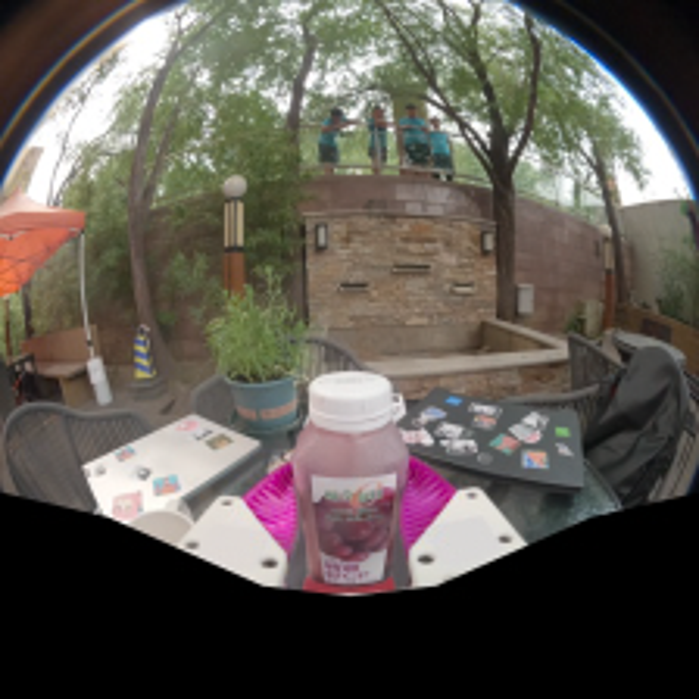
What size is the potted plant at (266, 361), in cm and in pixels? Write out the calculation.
Actual size ~ 25.5 cm
Endpoints: (240, 295), (291, 423)
Apparent size = sqrt((291 - 240)**2 + (423 - 295)**2) = 138 px
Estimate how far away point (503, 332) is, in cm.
285.0
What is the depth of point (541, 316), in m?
3.507
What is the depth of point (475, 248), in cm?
317.8
